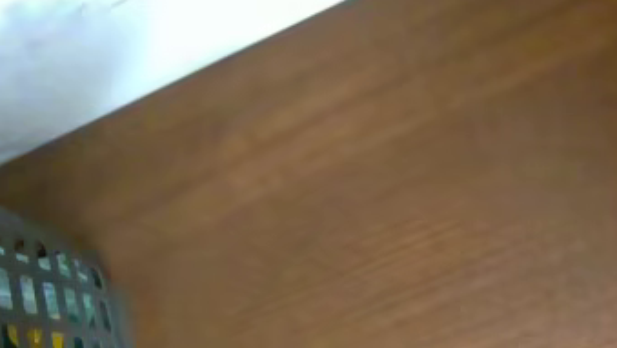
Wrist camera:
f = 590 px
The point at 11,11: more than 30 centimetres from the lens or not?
yes
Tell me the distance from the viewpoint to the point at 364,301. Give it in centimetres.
The depth is 45.3 centimetres.
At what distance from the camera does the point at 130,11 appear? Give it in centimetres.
It's roughly 48.3 centimetres from the lens.
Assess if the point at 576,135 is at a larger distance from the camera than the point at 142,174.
no
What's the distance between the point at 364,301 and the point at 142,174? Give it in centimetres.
Roughly 24.1 centimetres in a straight line.
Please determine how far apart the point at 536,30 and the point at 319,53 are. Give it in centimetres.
Somewhere around 18.7 centimetres.
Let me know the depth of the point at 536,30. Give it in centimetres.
Maybe 48.5 centimetres.
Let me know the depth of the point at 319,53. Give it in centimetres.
Estimated at 54.0 centimetres.
